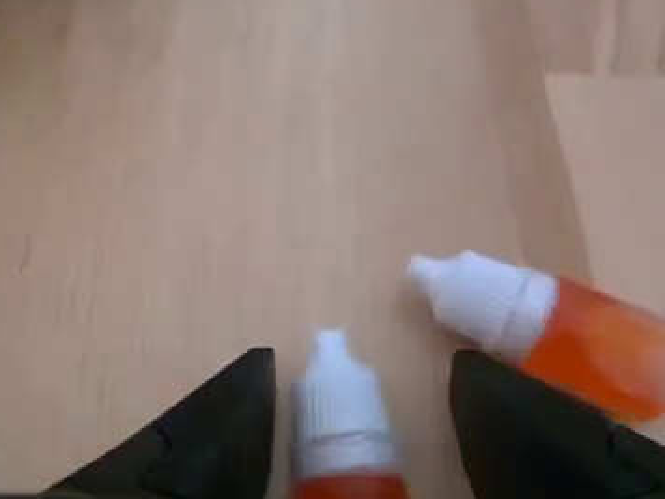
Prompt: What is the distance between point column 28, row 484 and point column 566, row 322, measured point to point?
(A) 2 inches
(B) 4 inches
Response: (B)

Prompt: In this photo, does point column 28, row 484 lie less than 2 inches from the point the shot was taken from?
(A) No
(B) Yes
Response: (A)

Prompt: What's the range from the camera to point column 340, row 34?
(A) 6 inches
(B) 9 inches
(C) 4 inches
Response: (A)

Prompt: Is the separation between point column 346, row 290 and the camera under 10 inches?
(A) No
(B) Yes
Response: (B)

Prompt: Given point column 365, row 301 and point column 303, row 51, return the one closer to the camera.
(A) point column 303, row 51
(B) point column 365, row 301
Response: (B)

